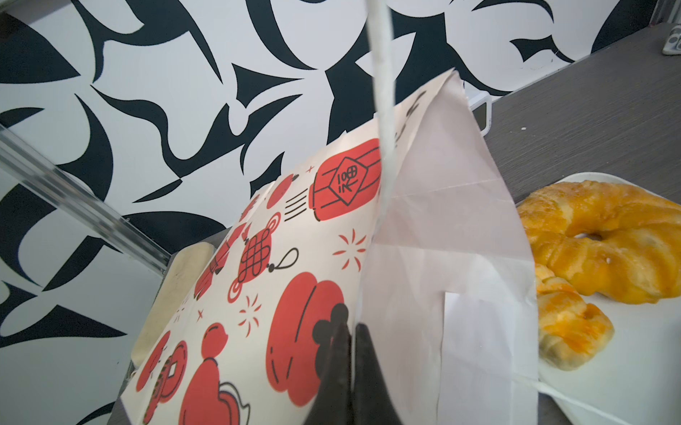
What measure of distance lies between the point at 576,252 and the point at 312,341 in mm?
252

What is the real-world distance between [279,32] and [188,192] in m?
0.331

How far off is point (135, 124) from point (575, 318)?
1.990ft

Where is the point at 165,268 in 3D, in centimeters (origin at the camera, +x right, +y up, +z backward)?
(-38.6, -11.4, -55.8)

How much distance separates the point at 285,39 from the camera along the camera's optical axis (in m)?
0.381

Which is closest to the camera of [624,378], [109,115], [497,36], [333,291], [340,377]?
[340,377]

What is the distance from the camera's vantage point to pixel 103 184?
17.86 inches

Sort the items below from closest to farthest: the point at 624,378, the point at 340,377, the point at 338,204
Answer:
1. the point at 340,377
2. the point at 338,204
3. the point at 624,378

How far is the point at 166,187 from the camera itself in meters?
0.481

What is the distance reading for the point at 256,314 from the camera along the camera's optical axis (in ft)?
0.487

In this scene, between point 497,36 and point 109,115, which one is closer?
point 109,115

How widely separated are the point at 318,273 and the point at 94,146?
1.658 feet

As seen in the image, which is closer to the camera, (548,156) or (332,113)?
(548,156)

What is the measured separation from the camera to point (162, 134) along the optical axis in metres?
0.425

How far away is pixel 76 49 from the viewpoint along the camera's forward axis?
337mm

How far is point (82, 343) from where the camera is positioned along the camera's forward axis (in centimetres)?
39.8

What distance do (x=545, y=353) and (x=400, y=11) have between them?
0.472m

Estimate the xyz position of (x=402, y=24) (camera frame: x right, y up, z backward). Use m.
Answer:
(0.108, 0.304, -0.401)

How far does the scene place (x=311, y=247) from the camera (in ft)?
0.473

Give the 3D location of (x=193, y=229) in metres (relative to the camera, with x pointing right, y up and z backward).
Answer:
(-0.323, -0.034, -0.548)

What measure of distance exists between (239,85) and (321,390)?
1.478 ft

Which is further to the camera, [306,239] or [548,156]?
[548,156]

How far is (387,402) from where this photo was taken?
62 millimetres
